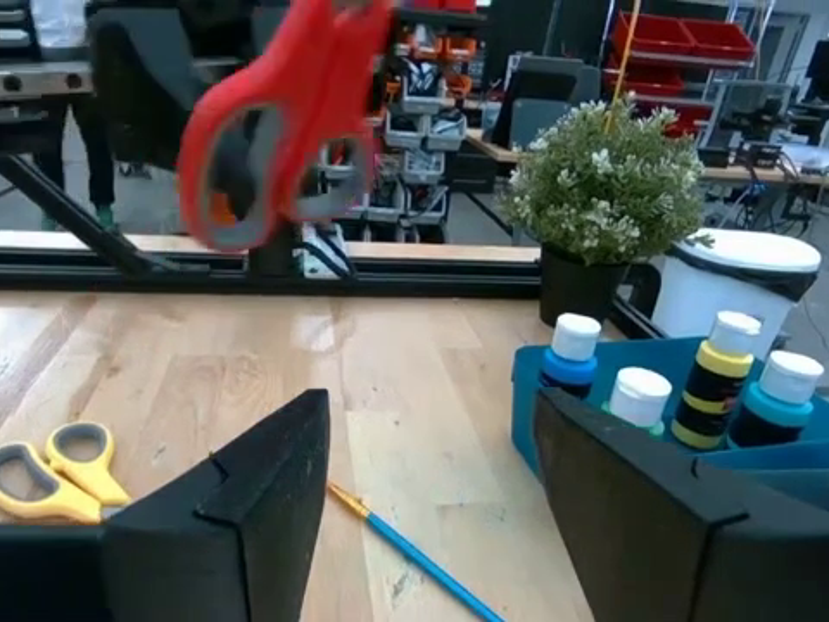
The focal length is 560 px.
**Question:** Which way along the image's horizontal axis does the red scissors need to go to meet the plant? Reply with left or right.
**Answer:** Right.

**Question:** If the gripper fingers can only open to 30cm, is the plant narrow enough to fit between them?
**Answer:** Yes.

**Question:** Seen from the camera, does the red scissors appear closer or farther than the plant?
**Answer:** Closer.

